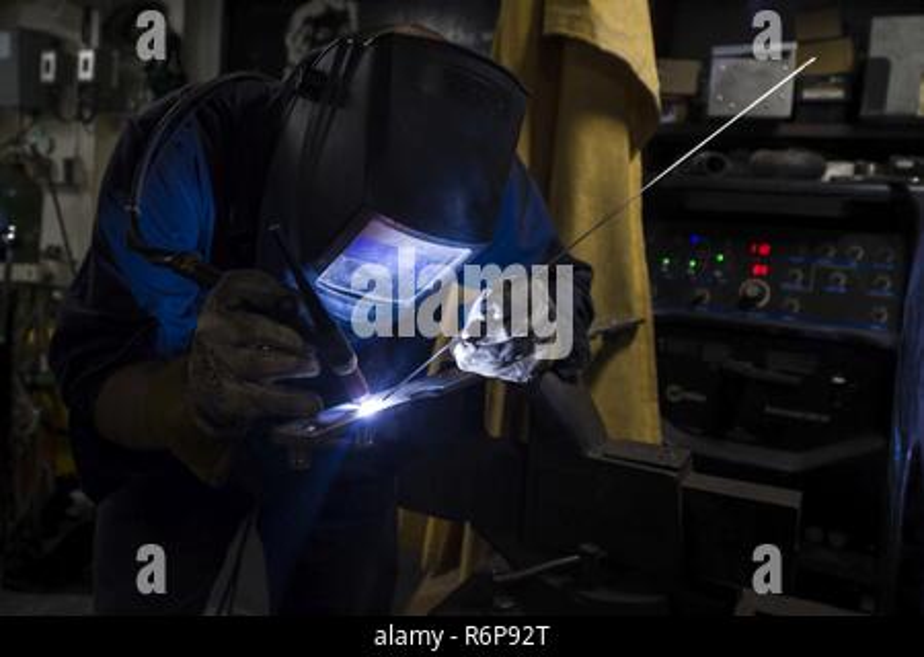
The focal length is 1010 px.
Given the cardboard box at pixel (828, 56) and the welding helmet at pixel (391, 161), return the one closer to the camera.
the welding helmet
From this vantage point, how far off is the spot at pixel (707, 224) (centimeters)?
approximately 198.6 centimeters
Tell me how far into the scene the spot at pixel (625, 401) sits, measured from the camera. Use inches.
approximately 69.9 inches
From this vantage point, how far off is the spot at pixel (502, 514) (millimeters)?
approximately 1191 millimeters
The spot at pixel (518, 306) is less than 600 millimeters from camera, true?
no
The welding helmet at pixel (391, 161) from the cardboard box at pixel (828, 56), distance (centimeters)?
approximately 135.5 centimeters
